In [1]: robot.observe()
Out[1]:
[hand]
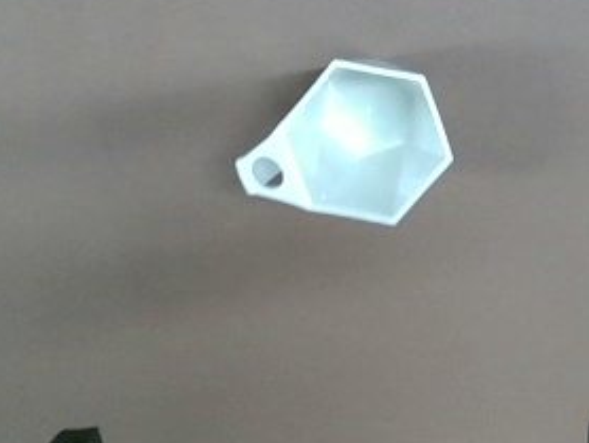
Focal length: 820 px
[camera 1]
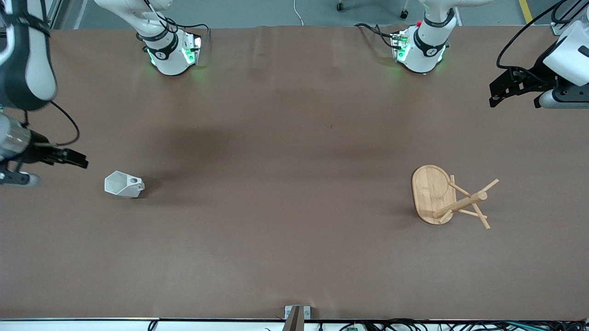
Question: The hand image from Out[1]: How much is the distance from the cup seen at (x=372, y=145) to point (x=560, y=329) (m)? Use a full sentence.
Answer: A string stretched from the cup seen at (x=372, y=145) to point (x=560, y=329) would measure 0.18 meters.

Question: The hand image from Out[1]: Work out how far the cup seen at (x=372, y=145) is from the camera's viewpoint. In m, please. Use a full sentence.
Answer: From the look of it, the cup seen at (x=372, y=145) is 0.48 meters from the camera.

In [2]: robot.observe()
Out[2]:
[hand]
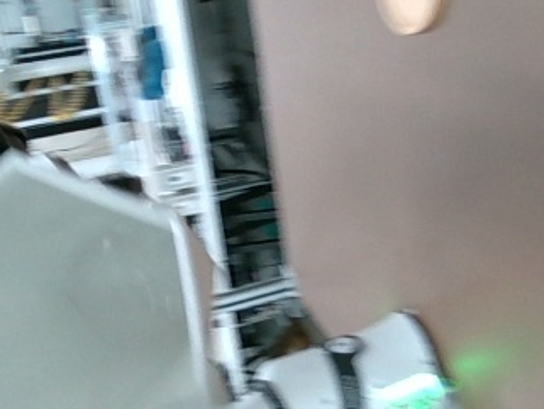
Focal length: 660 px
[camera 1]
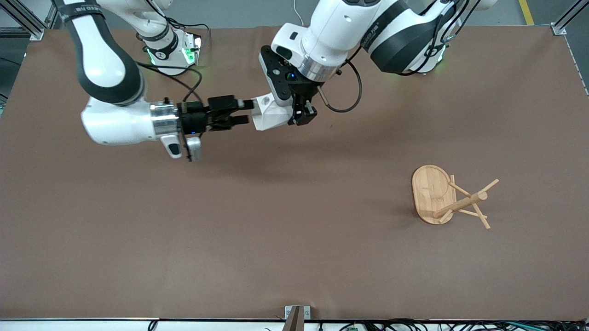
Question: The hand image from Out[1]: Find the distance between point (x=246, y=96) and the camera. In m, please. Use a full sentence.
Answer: The distance between the lens and point (x=246, y=96) is 0.50 meters.

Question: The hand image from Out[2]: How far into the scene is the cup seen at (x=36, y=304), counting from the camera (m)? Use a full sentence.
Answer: The distance from the camera to the cup seen at (x=36, y=304) is 0.27 meters.

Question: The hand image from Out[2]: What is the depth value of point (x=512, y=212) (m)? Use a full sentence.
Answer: Measured from the camera, point (x=512, y=212) is 0.69 meters away.

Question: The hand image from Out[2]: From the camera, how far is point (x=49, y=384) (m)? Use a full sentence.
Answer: Along the camera's viewing axis, point (x=49, y=384) is 0.26 meters out.

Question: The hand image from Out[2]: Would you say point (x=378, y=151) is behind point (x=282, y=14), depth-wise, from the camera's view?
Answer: Nope.

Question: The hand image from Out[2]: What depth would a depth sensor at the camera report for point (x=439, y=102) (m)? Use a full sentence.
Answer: Relative to the camera, point (x=439, y=102) sits at a depth of 0.79 meters.

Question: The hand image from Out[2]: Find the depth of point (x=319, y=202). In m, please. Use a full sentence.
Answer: The photo places point (x=319, y=202) at a depth of 1.32 meters.

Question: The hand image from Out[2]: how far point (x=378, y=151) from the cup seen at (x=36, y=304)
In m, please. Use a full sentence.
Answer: The Euclidean distance from point (x=378, y=151) to the cup seen at (x=36, y=304) measures 0.78 meters.

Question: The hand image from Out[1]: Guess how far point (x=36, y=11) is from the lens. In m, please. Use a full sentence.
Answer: Point (x=36, y=11) is at a depth of 0.50 meters.

